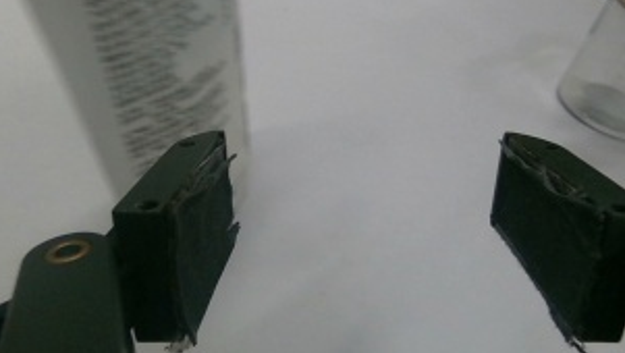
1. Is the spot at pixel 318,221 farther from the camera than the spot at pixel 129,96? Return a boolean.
True
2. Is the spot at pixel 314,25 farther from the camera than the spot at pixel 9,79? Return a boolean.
True
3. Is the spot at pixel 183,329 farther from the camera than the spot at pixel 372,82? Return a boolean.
False
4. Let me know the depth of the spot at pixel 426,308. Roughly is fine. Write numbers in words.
Nineteen centimetres
